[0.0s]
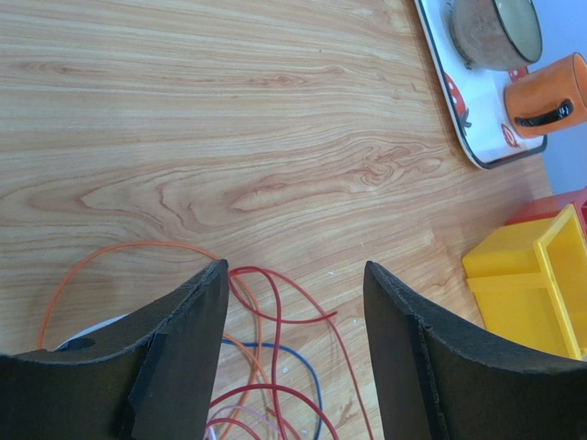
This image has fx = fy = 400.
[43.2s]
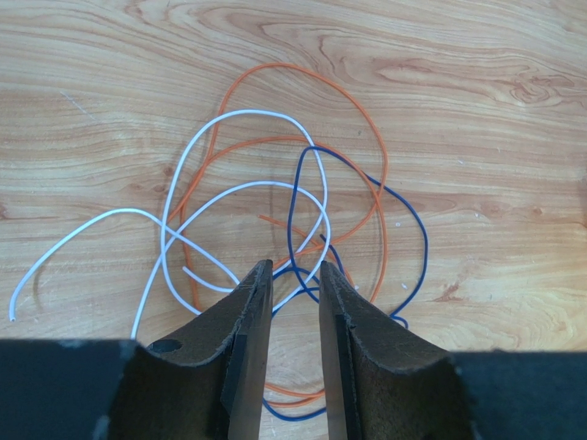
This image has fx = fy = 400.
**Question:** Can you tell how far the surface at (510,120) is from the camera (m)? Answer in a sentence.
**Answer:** The distance from the camera to the surface at (510,120) is 0.313 meters.

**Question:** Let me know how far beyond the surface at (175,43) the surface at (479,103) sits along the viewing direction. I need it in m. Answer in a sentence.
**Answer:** The extra depth of the surface at (479,103) over the surface at (175,43) is 0.078 meters.

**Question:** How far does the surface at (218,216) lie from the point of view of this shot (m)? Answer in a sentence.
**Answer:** As far as I can tell, the surface at (218,216) is 0.219 meters from the camera.

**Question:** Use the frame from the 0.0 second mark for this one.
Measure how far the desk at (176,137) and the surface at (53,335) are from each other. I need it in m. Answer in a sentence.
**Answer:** As the crow flies, the desk at (176,137) to the surface at (53,335) is 0.120 meters.

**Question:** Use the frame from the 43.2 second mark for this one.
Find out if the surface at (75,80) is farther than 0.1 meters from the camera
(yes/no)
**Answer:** yes

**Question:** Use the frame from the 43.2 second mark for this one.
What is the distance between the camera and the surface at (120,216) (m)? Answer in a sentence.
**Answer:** From the lens, the surface at (120,216) is about 0.201 meters away.

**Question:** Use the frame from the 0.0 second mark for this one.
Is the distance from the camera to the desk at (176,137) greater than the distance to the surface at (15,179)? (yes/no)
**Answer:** yes

